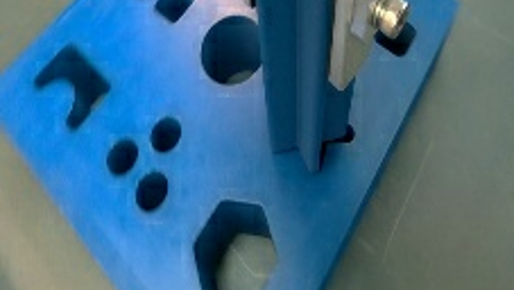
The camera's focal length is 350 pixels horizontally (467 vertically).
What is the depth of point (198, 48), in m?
0.236
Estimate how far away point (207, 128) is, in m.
0.211
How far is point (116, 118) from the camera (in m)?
0.218
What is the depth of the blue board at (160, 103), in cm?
22.5
